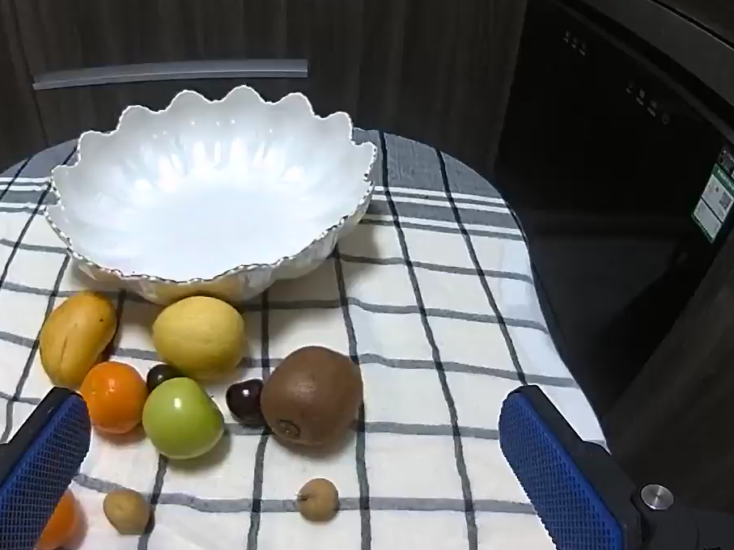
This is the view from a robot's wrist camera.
(1) From the camera's view, can you rule out the yellow potato-shaped fruit @ column 77, row 332 being to the right of the kiwi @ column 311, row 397?
Solution: Yes.
(2) Is it untrue that the yellow potato-shaped fruit @ column 77, row 332 is not right of the kiwi?
Solution: No.
(3) Pushing it away from the image centre, which direction does the white scalloped bowl @ column 226, row 196 go: left or right?
Solution: Left.
